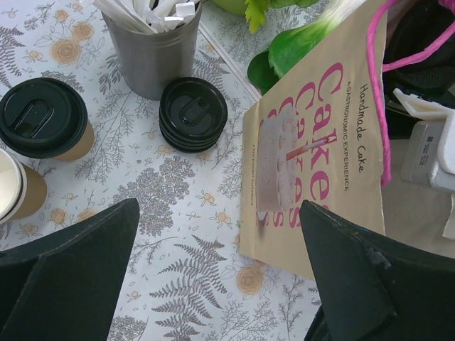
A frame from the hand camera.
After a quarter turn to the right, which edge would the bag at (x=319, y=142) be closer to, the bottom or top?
Bottom.
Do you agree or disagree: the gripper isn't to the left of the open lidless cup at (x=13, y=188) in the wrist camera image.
Agree.
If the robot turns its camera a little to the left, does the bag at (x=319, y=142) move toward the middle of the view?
No.
